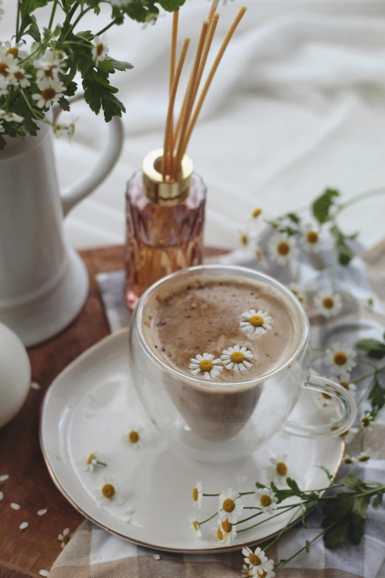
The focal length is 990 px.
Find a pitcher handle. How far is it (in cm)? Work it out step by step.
Pixel: (99, 166)
Endpoints: (64, 215), (113, 117)
Size in pixels = sqrt((113 - 64)**2 + (215 - 117)**2) = 110 px
True size ~ 7.7 cm
Distance = focal length * true size / size in pixels = 990 * 7.7 / 110 = 69.3 cm
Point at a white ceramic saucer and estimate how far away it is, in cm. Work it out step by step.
Pixel: (155, 465)
Endpoints: (42, 418), (299, 514)
Size in pixels = sqrt((299 - 42)**2 + (514 - 418)**2) = 274 px
True size ~ 17.3 cm
Distance = focal length * true size / size in pixels = 990 * 17.3 / 274 = 62.5 cm
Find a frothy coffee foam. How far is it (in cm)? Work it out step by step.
Pixel: (218, 325)
Endpoints: (143, 320), (293, 330)
Size in pixels = sqrt((293 - 143)**2 + (330 - 320)**2) = 150 px
True size ~ 9.1 cm
Distance = focal length * true size / size in pixels = 990 * 9.1 / 150 = 60.1 cm
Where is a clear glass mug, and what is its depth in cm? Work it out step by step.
Pixel: (229, 402)
Endpoints: (129, 356), (352, 420)
Size in pixels = sqrt((352 - 129)**2 + (420 - 356)**2) = 232 px
True size ~ 14.1 cm
Distance = focal length * true size / size in pixels = 990 * 14.1 / 232 = 60.2 cm
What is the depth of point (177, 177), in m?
0.653
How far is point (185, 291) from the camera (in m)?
0.616
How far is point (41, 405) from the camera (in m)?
0.640
